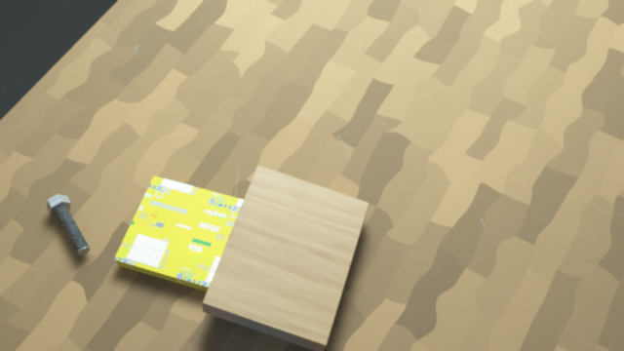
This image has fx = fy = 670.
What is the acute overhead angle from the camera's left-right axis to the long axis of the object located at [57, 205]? Roughly 56 deg
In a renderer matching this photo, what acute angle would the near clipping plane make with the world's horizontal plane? Roughly 29 deg
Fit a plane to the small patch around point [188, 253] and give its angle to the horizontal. Roughly 0 deg
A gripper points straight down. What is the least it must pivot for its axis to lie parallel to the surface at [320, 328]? Roughly 80 deg
